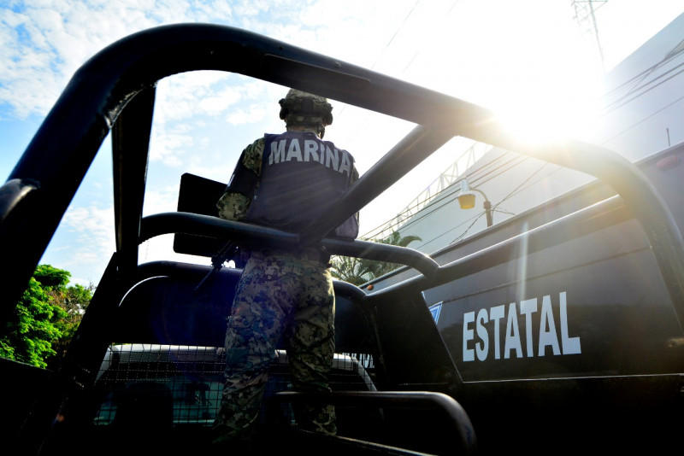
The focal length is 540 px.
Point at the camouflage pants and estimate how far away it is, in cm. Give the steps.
Position in the image: (261, 330)
Edge pixels: (245, 435), (295, 258)
Span in pixels = √((295 − 245)² + (435 − 258)²) = 184 px
True span ≈ 81.1 cm
Distance = focal length × true span ÷ span in pixels = 540 × 81.1 ÷ 184 = 238.0 cm
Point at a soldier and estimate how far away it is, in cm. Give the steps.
Position in the image: (283, 273)
Edge pixels: (247, 440), (301, 91)
Span in pixels = √((301 − 247)² + (440 − 91)²) = 353 px
True span ≈ 161.1 cm
Distance = focal length × true span ÷ span in pixels = 540 × 161.1 ÷ 353 = 246.4 cm
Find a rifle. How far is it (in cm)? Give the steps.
Position in the image: (219, 260)
Edge pixels: (194, 292), (234, 242)
Span in pixels = √((234 − 194)² + (292 − 242)²) = 64 px
True span ≈ 30.5 cm
Distance = focal length × true span ÷ span in pixels = 540 × 30.5 ÷ 64 = 257.3 cm
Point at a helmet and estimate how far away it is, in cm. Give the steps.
Position in the image: (306, 110)
Edge pixels: (278, 102), (332, 119)
Span in pixels = √((332 − 278)² + (119 − 102)²) = 57 px
True span ≈ 29.3 cm
Distance = focal length × true span ÷ span in pixels = 540 × 29.3 ÷ 57 = 277.6 cm
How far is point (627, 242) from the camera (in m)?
2.63
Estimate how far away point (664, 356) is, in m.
2.37
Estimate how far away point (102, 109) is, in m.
1.11
